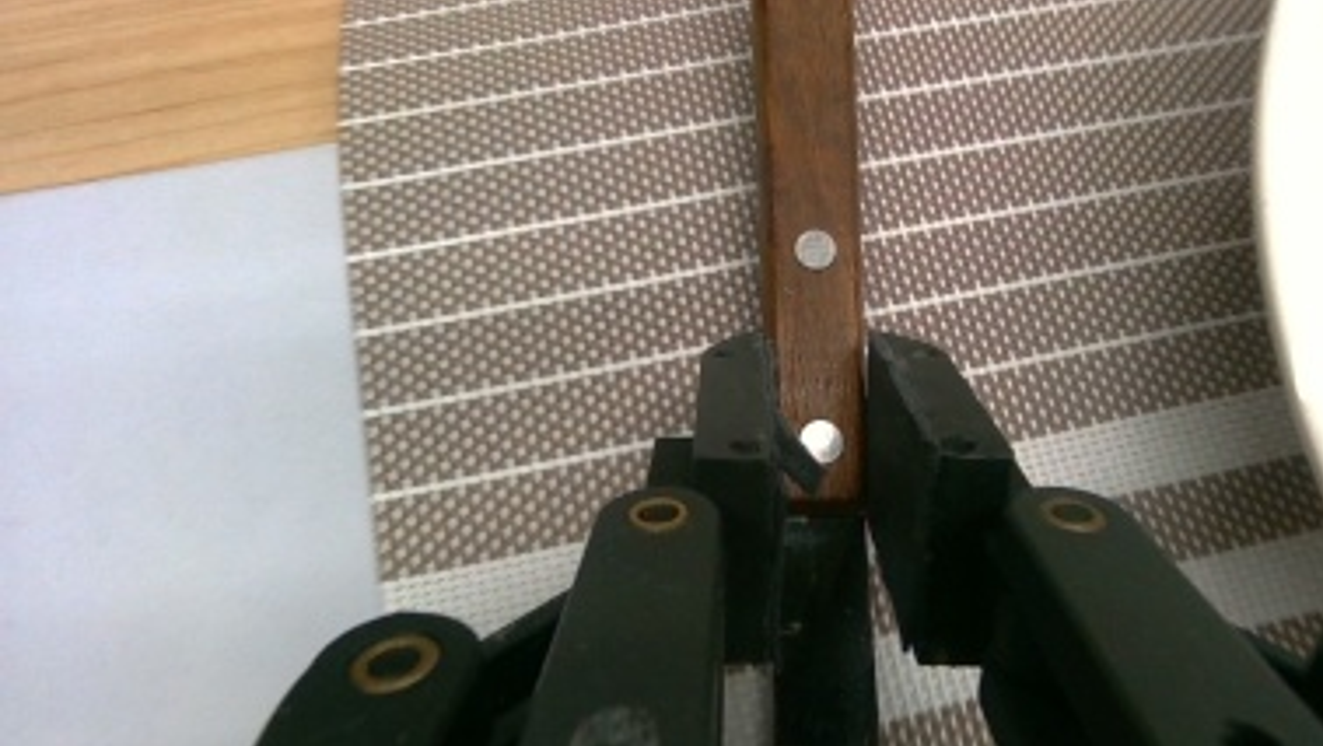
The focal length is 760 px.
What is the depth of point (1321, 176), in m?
0.096
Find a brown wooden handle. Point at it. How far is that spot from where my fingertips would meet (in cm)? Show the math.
Where the fingertips would meet: at (810, 402), depth ≈ 11.2 cm
Brown wooden handle: at (806, 43), depth ≈ 10.9 cm
Forward = object depth - fingertip depth = 10.9 - 11.2 = -0.3 cm
Right of the fingertips ≈ -0.1 cm
Down from the fingertips ≈ -5.2 cm
Total distance = √(forward² + right² + down²) = √((-0.3)² + (-0.1)² + (-5.2)²) = 5.2 cm
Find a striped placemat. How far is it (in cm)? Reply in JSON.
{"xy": [547, 145], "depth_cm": 13.1}
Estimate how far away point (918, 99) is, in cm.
13.5
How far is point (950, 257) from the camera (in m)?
0.127
